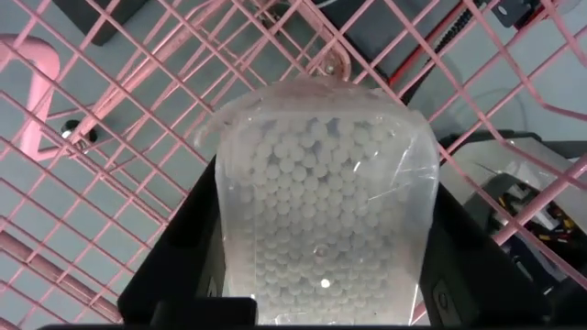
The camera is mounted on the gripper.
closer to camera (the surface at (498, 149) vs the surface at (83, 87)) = the surface at (498, 149)
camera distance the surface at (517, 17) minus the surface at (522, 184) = -33 cm
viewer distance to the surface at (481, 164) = 56 cm
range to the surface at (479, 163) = 56 cm
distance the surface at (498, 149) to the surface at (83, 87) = 91 cm
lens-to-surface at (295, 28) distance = 63 cm
